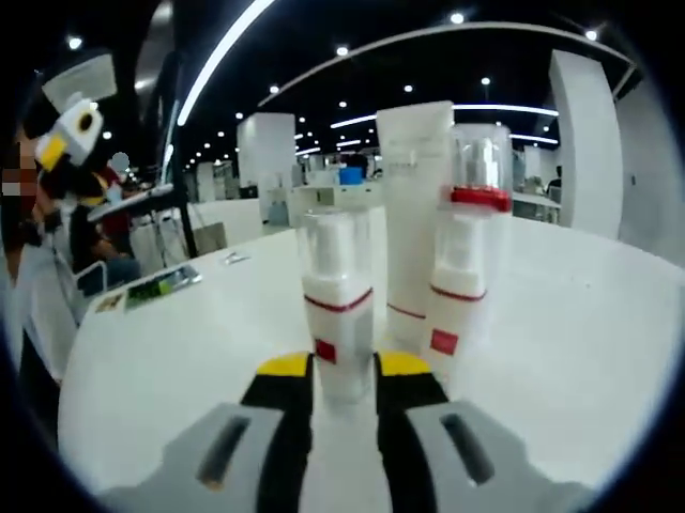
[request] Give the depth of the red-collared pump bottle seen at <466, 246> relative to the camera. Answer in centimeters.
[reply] Its depth is about 9.1 centimetres.
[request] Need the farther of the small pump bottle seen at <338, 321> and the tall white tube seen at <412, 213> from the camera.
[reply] The tall white tube lies farther out.
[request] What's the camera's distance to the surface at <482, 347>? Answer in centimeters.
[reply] Maybe 15.1 centimetres.
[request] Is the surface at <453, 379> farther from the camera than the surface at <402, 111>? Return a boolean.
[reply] false
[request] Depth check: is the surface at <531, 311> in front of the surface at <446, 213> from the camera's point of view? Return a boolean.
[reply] false
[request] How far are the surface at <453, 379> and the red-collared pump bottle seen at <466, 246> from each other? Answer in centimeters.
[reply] It's about 8.2 centimetres.
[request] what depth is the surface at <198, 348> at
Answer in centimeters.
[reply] It's roughly 16.9 centimetres from the lens.
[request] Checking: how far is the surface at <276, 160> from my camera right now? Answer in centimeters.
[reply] The depth is 414.8 centimetres.
